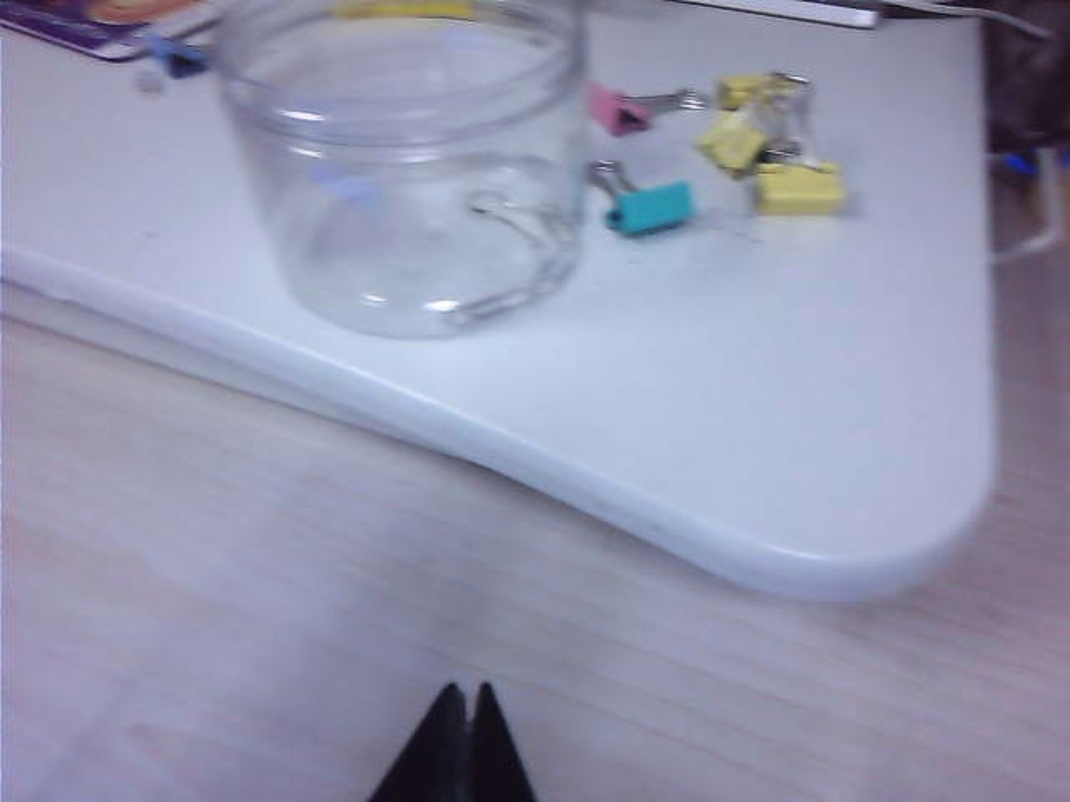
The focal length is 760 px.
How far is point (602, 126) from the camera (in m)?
0.300
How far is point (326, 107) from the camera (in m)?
0.176
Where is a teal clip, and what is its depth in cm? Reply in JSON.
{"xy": [652, 209], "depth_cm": 24.2}
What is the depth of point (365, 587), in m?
0.225
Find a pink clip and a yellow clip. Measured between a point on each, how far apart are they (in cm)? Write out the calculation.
Pink clip: at (622, 116), depth: about 30.0 cm
Yellow clip: at (789, 187), depth: about 25.3 cm
Difference across the image: about 6.5 cm
Depth difference = 30.0 - 25.3 = 4.7 cm
Straight-line distance = sqrt(difference across the image^2 + depth difference^2) = sqrt(6.5^2 + 4.7^2) = 8.0 cm
